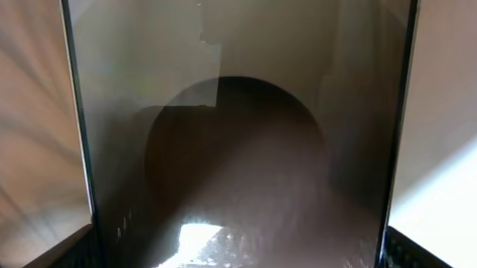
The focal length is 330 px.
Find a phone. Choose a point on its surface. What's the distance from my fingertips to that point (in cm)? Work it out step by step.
Where the fingertips would meet: pixel (243, 244), depth ≈ 9.5 cm
Phone: pixel (241, 43), depth ≈ 7.4 cm
Forward = object depth - fingertip depth = 7.4 - 9.5 = -2.1 cm
Right of the fingertips ≈ 0.0 cm
Down from the fingertips ≈ -5.3 cm
Total distance = sqrt(forward^2 + right^2 + down^2) = sqrt((-2.1)^2 + 0.0^2 + (-5.3)^2) = 5.7 cm
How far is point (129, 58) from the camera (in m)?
0.076
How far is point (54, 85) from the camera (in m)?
0.182
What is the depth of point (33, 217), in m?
0.299
